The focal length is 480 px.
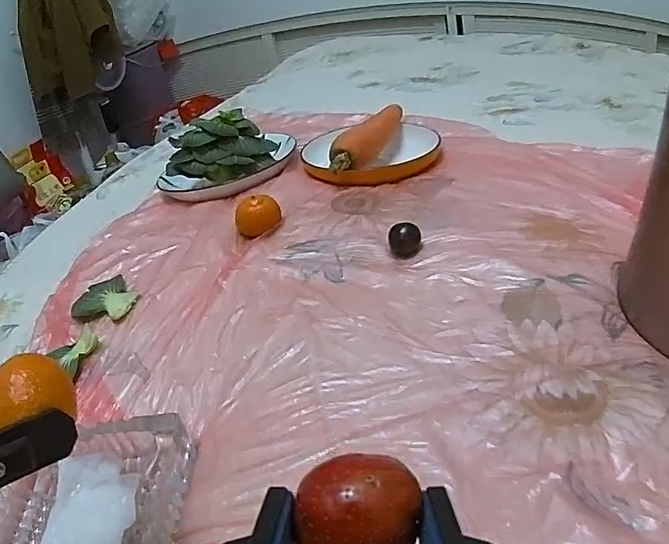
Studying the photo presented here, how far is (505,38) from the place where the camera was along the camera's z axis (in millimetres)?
1217

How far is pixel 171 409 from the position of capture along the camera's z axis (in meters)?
0.30

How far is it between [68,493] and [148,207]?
16.09 inches

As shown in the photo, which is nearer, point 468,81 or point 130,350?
point 130,350

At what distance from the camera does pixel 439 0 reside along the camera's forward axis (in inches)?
68.56

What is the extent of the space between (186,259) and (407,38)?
1.18 m

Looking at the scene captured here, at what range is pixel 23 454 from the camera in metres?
0.13

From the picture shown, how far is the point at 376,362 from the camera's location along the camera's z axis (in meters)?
0.30

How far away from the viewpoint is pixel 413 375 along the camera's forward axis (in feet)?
0.94

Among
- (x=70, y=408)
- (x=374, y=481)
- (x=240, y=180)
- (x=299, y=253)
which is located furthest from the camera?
(x=240, y=180)

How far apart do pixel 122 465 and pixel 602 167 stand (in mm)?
547

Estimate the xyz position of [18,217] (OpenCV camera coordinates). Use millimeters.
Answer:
(-1124, -255, 1466)

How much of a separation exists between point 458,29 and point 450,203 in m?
1.69

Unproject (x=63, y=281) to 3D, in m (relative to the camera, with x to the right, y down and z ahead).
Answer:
(-0.291, -0.003, 0.465)

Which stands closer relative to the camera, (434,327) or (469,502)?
(469,502)

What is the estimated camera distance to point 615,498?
192 millimetres

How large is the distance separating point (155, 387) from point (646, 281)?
1.204ft

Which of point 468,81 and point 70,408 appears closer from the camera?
point 70,408

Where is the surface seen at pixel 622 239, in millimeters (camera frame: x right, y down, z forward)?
(263, -42, 392)

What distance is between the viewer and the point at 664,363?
0.27 m

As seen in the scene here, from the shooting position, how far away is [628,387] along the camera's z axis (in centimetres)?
25.4

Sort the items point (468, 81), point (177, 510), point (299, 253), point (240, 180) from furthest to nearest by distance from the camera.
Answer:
point (468, 81) > point (240, 180) > point (299, 253) > point (177, 510)

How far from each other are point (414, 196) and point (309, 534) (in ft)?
1.40
